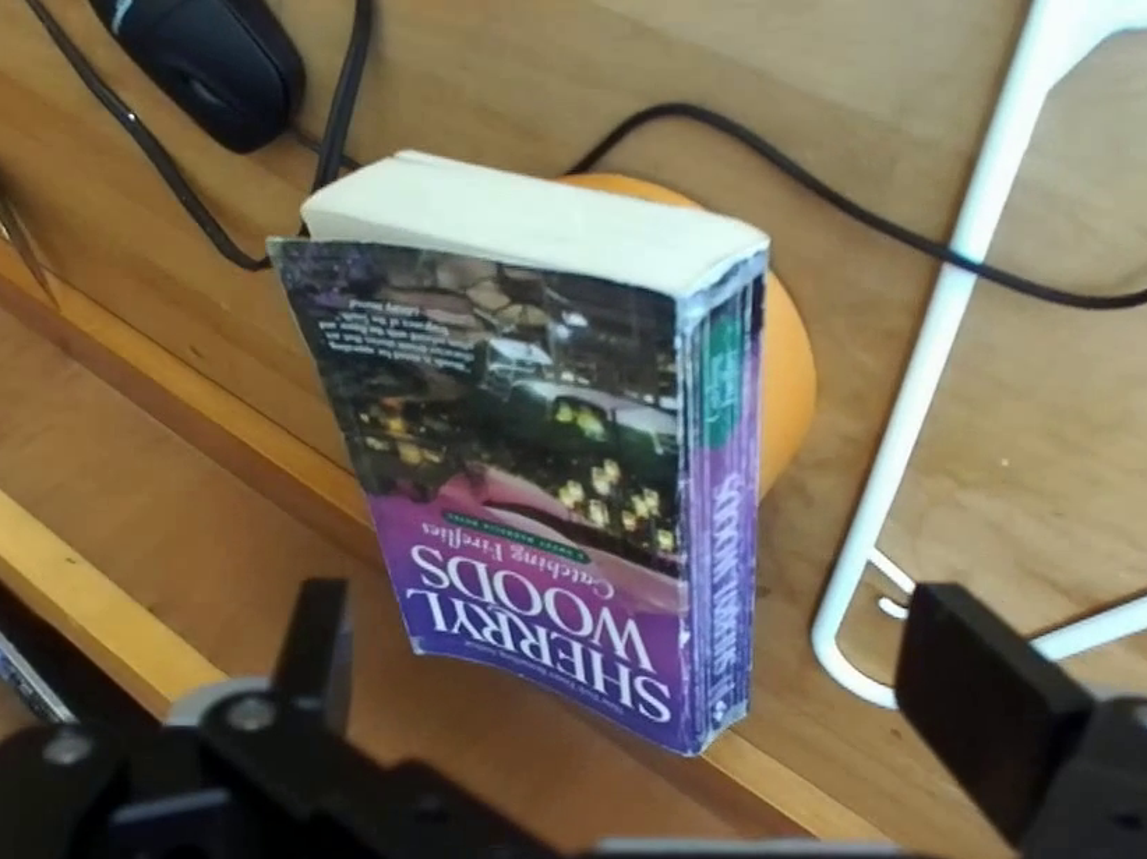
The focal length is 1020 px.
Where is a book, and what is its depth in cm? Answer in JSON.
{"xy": [533, 460], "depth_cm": 25.6}
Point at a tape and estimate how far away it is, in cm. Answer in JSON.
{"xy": [789, 377], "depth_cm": 27.6}
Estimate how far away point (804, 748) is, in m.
0.395
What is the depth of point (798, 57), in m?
0.231
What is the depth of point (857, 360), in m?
0.270
